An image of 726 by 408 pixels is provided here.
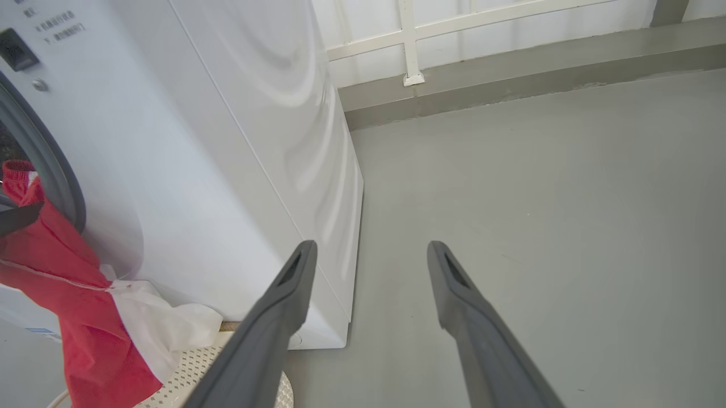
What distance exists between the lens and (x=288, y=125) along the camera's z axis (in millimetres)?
316

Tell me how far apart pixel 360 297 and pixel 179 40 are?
1.431 feet

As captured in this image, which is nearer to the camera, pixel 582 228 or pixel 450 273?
pixel 450 273

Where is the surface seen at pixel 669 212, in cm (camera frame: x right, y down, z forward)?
(53.0, 1.3, 45.3)

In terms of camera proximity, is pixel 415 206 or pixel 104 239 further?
pixel 415 206

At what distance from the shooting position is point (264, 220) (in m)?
0.250

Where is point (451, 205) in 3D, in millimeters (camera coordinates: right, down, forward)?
(195, 2, 601)

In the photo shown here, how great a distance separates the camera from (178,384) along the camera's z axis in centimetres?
42.5

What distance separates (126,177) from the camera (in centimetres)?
20.6

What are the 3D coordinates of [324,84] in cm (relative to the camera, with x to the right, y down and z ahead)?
(-6.4, -21.0, 48.3)

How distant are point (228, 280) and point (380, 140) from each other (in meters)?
0.667

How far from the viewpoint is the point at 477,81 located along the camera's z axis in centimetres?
84.7

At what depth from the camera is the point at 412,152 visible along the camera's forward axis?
77.8 centimetres

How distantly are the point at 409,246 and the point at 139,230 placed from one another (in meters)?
0.426

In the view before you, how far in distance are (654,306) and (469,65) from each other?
2.777 ft

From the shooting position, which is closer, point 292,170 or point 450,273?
point 450,273

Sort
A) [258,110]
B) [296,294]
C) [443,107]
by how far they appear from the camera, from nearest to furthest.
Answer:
1. [296,294]
2. [258,110]
3. [443,107]

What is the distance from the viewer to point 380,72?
96.2 cm

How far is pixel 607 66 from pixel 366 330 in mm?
976

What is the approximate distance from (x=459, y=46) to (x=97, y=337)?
1.151 metres

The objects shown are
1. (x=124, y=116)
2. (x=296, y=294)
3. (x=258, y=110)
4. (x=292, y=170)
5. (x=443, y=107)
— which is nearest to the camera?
(x=296, y=294)

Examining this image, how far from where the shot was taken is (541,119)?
0.739 meters

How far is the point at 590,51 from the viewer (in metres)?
0.817
